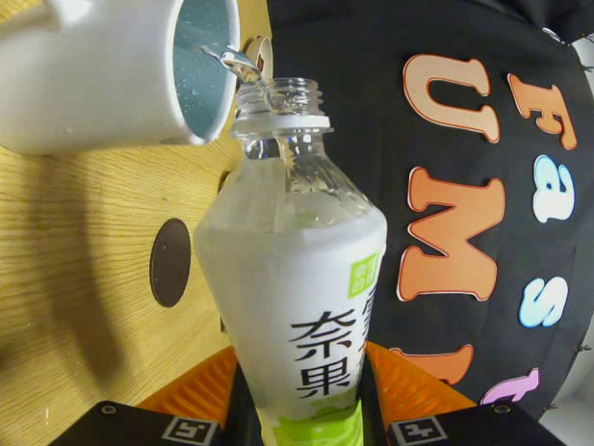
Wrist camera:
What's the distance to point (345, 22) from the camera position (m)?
It's 0.66 meters away.
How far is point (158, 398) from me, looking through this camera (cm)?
Close to 9 centimeters.
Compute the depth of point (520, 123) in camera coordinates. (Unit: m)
About 0.67 meters.
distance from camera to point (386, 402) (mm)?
It's 88 millimeters away.
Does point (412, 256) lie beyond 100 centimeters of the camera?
no
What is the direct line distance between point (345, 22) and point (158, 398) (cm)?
I get 90 centimeters.
